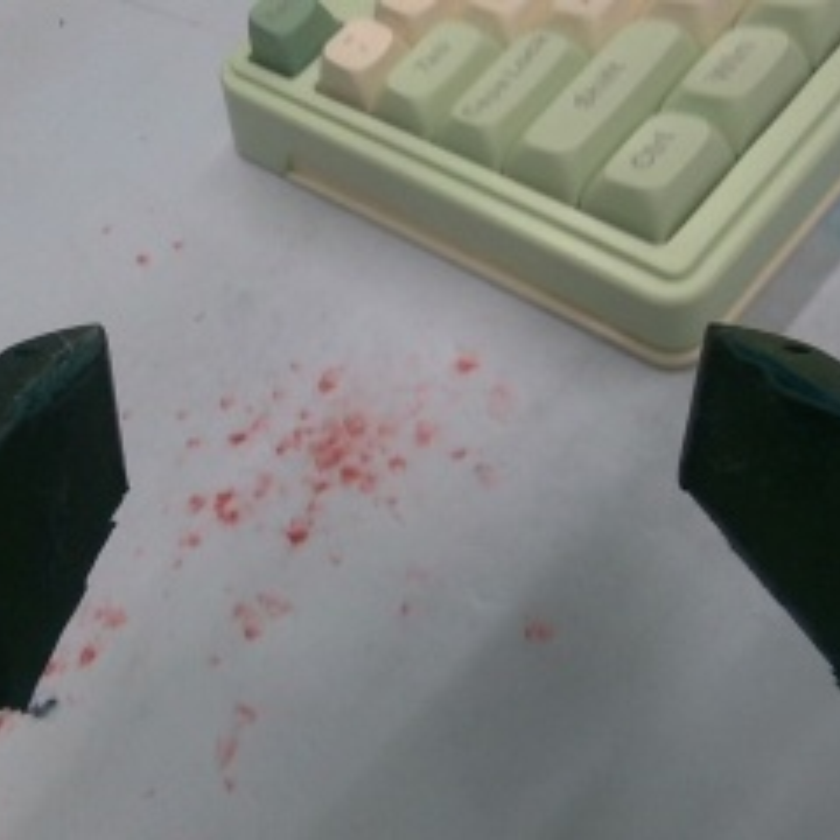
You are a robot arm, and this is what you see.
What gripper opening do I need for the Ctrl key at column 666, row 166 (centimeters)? ~1.6 cm
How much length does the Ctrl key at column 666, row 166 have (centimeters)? ~2.3 cm
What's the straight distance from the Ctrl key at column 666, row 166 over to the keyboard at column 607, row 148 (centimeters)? ~1.4 cm
